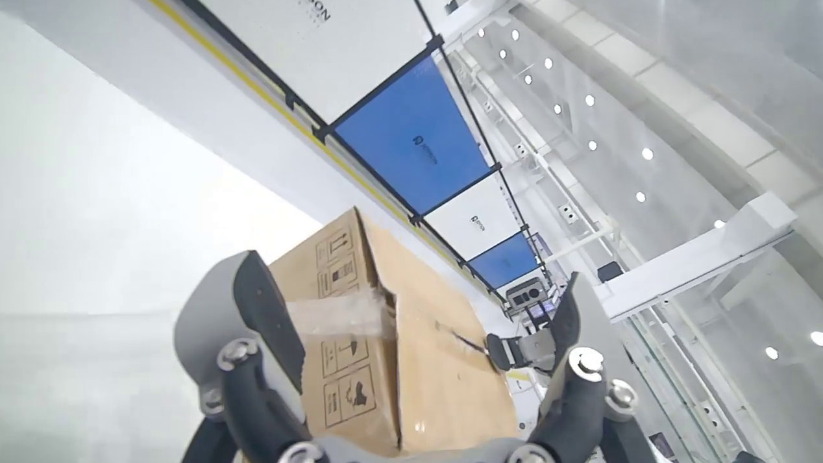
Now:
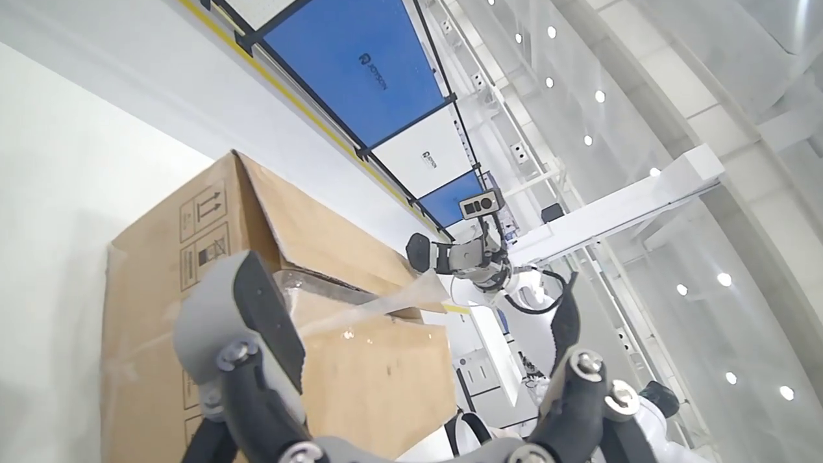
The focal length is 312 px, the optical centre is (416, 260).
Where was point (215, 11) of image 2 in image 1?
[296, 110]
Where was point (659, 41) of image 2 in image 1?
[702, 97]
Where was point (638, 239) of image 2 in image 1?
[713, 297]
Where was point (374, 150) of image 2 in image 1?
[425, 217]
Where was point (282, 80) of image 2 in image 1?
[347, 162]
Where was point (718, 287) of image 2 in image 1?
[813, 347]
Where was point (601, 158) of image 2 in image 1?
[658, 214]
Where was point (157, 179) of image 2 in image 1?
[282, 233]
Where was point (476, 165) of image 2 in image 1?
[524, 227]
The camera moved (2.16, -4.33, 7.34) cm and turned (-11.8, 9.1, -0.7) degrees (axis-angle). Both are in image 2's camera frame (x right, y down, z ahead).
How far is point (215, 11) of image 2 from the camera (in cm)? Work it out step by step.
Match in image 1: (296, 110)
Lens distortion: too large to triangulate
Depth ≈ 176.3 cm
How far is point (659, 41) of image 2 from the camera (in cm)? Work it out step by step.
Match in image 1: (702, 97)
Lens distortion: too large to triangulate
Depth ≈ 426.9 cm
